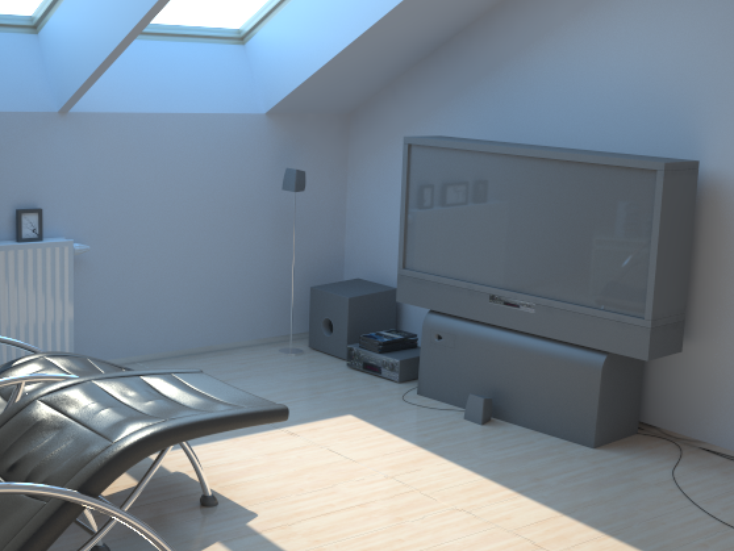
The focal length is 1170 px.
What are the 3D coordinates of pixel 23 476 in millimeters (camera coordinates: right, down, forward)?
(-1072, 627, 3649)

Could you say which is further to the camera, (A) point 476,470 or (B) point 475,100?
(B) point 475,100

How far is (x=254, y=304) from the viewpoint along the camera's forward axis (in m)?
7.58

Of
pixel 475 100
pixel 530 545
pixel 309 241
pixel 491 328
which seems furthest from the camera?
pixel 309 241

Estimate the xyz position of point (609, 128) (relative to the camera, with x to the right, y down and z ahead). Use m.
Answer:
(1.28, -0.78, 6.14)

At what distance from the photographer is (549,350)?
5962 millimetres

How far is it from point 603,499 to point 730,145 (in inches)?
71.8

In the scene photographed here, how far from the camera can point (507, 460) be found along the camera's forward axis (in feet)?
18.2

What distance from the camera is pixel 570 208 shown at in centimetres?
582

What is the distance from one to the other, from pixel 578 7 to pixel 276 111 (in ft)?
6.89

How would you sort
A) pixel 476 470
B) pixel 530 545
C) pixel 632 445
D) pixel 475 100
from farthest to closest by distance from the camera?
pixel 475 100
pixel 632 445
pixel 476 470
pixel 530 545

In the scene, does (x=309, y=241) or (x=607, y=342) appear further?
(x=309, y=241)

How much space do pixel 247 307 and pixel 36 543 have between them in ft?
13.9

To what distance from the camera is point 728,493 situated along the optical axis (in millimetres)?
5231

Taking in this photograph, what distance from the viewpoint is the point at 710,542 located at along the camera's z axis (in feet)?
15.3

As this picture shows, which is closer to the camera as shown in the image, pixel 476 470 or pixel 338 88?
pixel 476 470

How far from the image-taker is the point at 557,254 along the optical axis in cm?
591

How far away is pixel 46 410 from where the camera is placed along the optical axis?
390cm

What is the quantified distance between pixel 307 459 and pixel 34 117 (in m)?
2.51

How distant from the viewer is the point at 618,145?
240 inches

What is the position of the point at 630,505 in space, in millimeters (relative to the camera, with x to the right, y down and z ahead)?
(1145, 999, 5042)

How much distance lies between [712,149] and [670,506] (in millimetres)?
1774

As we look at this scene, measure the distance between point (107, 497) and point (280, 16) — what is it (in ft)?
11.3
